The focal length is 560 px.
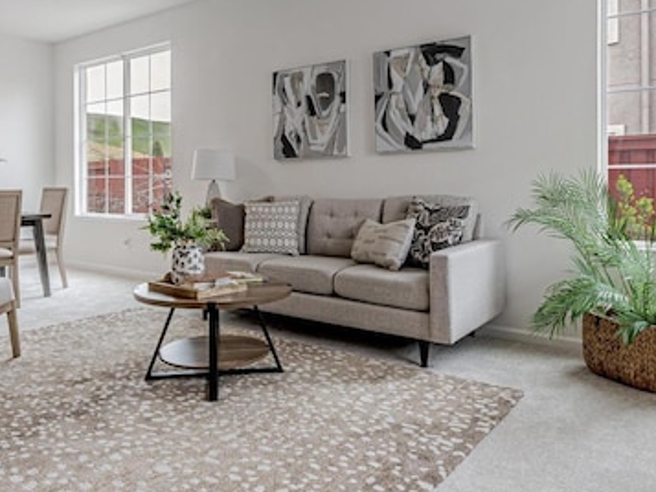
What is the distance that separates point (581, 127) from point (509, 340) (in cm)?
140

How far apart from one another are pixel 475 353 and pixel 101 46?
532 cm

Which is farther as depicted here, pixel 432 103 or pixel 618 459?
pixel 432 103

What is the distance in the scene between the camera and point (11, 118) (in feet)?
21.1

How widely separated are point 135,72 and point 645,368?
552 cm

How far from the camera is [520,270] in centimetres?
372

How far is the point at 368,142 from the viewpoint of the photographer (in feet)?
14.1

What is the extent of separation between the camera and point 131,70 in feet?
20.1

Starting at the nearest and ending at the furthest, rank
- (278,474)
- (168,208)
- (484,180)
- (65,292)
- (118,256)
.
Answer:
(278,474)
(168,208)
(484,180)
(65,292)
(118,256)

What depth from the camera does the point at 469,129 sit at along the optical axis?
379 centimetres

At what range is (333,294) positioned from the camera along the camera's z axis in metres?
3.51

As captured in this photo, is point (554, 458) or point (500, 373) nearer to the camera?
point (554, 458)

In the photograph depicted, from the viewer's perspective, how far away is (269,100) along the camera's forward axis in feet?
16.0

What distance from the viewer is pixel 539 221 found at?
3.24m

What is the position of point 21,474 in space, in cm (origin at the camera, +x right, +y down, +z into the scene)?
(-106, 78, 199)

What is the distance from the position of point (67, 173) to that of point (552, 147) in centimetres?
568

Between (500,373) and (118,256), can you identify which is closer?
(500,373)

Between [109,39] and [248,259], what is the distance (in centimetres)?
381

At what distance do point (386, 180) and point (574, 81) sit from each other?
4.69 ft

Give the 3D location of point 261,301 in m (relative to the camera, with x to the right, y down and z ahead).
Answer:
(-0.32, 0.26, 2.75)

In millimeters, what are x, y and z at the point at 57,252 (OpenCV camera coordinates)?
(-2649, 53, 5434)

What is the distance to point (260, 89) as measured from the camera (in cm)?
492

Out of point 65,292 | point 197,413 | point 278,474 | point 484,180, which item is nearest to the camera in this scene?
point 278,474
